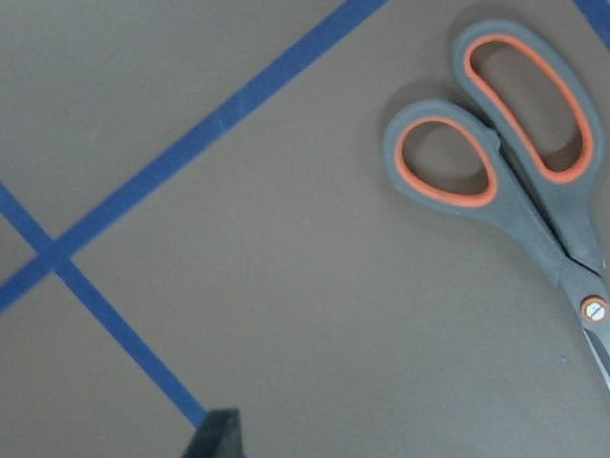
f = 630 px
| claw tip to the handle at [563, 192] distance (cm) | 11.3 |
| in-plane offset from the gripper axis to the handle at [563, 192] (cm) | right 5.7, up 5.0 |
